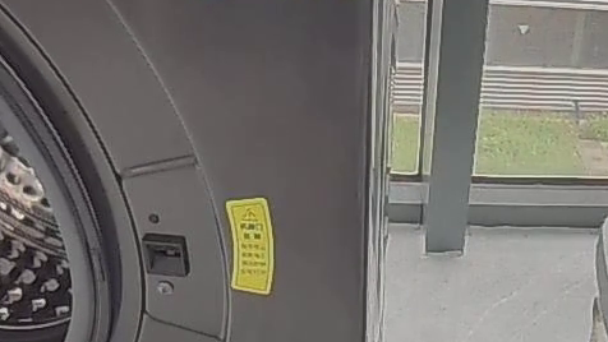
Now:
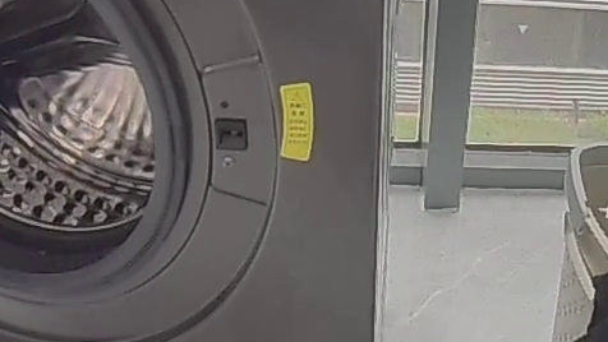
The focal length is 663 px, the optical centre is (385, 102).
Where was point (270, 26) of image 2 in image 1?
[205, 121]
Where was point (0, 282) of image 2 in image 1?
out of view
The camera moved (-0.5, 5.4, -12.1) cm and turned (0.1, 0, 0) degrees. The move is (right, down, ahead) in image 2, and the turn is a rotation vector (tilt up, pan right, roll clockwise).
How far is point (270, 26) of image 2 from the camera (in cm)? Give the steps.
In image 1: (205, 121)
Lens distortion: small
Corrected for the turn = (205, 121) rotated by (-0.1, 0, 0) degrees = (205, 122)
Parallax in y = 122 − 26 = 96 px
Pixels from centre = 122 − 102 = 20 px
Depth = (focal length × move down − pixels from centre × move ahead) ÷ parallax = (663 × 5.4 − 20 × (-12.1)) ÷ 96 = (3580.2 − (-242)) ÷ 96 = 3822.2 ÷ 96 = 39.8 cm
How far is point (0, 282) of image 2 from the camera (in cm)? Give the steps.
In image 1: out of view, so can't triangulate
Depth by eye ≈ 50.3 cm
